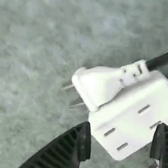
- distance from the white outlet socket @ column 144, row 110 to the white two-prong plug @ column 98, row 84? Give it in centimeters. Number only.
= 2.9
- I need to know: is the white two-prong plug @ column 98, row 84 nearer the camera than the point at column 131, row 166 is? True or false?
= true
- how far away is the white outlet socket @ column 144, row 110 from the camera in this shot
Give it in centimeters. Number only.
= 13.0
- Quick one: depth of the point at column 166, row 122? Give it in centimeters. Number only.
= 13.2
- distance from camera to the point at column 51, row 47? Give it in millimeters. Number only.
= 142
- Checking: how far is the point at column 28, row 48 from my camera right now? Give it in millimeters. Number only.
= 144
